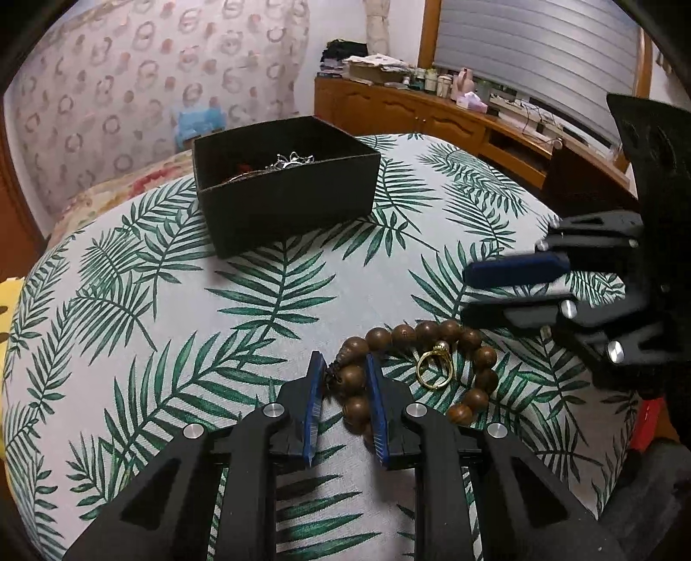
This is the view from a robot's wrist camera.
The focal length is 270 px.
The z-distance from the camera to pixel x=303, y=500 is 8.8 cm.
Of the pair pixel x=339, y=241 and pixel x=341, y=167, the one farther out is pixel x=339, y=241.
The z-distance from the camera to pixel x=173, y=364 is 12.0 cm.
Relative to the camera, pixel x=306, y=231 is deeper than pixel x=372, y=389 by 10.1 cm.
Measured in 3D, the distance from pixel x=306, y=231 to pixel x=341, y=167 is 5.5 cm.
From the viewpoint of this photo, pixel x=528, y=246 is 21.4 cm away.
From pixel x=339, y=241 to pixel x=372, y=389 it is 12.3 cm.
